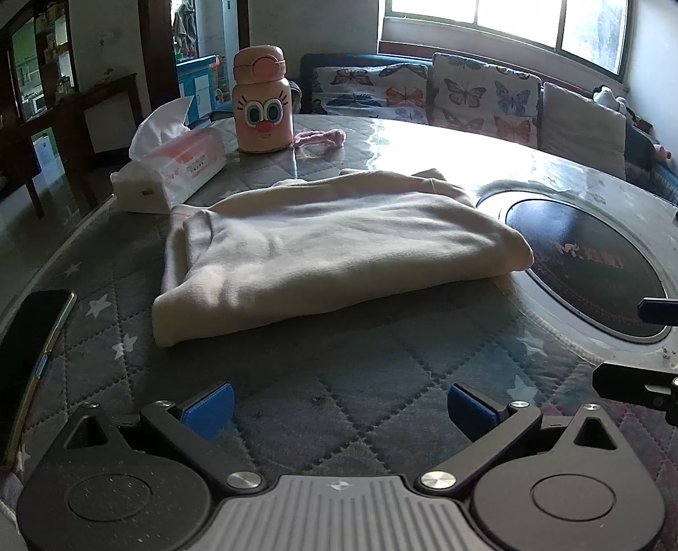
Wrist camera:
1. From where this photo was taken, how far away is the sofa at x=473, y=101 in centimetres? A rough figure will do.
Approximately 149 cm.
2. Estimate depth: the point at x=269, y=333. I need it in centimetres. A rough figure will do.
Approximately 20 cm.
3. From this vantage point, how far off is the point at x=339, y=411 in centimetres? A rough figure will do.
Approximately 17 cm.
4. The point at x=181, y=67 — depth in centimetres? A rough figure will do.
Approximately 240 cm.
5. I'm wondering how far the sofa at x=473, y=101 is from the point at x=181, y=67. I need it in centimetres. A rough figure will do.
Approximately 256 cm.
